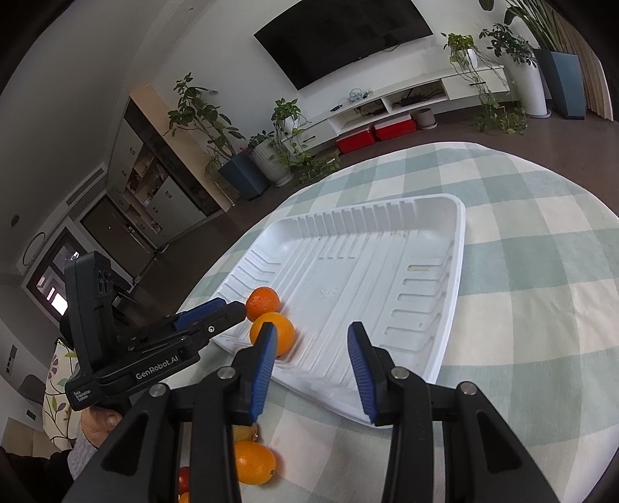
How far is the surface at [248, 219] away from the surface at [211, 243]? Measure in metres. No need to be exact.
Somewhere around 0.57 metres.
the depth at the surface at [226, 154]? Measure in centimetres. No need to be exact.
234 centimetres.
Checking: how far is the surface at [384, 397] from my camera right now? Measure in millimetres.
I'd estimate 68 millimetres.
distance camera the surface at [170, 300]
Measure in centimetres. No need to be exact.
Maybe 209 centimetres.
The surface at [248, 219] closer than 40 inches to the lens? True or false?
false
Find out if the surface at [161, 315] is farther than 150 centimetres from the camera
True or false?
true
